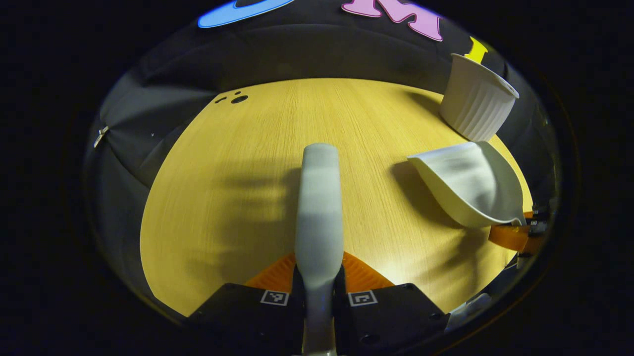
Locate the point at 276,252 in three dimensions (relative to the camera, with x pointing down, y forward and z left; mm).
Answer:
(92, 157, 45)

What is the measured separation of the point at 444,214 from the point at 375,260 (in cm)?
13.0

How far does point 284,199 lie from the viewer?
0.635 ft

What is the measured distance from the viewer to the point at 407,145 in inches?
9.45

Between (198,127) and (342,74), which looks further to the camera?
(342,74)

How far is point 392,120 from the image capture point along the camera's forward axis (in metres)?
0.284

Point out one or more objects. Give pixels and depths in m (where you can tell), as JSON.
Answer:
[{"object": "broom", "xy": [319, 207], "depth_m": 0.119}, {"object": "white bin", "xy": [475, 99]}, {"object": "dustpan", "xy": [468, 183]}, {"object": "table", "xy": [223, 198], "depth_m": 0.196}]

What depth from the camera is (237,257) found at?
0.152m

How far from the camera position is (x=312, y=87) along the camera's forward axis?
15.69 inches

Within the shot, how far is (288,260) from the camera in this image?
112mm

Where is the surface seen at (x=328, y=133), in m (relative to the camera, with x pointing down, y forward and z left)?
(-0.094, 0.263, -0.020)

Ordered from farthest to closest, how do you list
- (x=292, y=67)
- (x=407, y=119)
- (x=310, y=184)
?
(x=292, y=67) > (x=407, y=119) > (x=310, y=184)

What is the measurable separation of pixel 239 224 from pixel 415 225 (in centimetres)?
22.2

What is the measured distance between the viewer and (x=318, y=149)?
151 millimetres

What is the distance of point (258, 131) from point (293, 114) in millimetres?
86

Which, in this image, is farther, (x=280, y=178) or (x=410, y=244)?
(x=280, y=178)

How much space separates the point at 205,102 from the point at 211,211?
599 mm

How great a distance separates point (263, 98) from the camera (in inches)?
14.78
